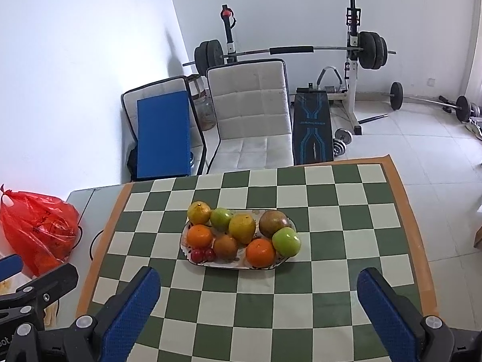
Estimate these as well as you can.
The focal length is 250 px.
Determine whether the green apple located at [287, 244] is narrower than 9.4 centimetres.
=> Yes.
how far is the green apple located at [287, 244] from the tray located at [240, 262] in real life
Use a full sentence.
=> The distance from the tray located at [240, 262] to the green apple located at [287, 244] is 11.9 centimetres.
